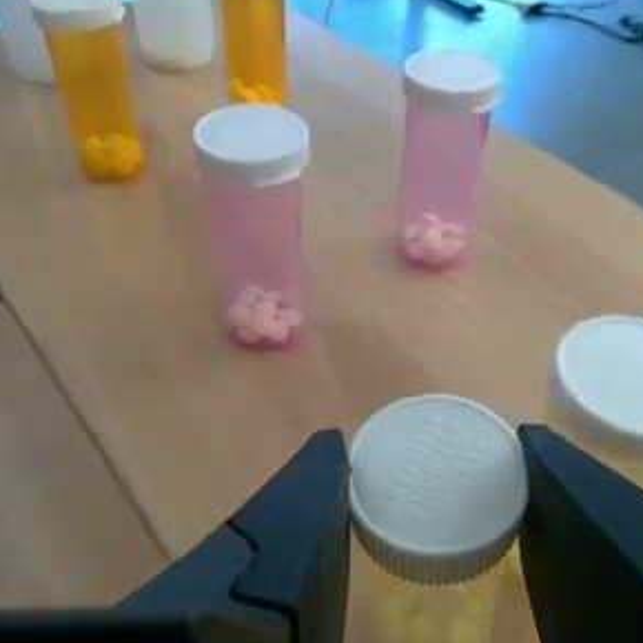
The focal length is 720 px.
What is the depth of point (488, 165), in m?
0.274
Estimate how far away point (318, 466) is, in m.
0.090
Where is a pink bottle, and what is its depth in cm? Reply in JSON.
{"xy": [448, 76], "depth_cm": 18.7}
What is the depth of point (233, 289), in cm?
18.8
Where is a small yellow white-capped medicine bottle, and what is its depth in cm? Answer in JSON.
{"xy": [433, 455], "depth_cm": 9.6}
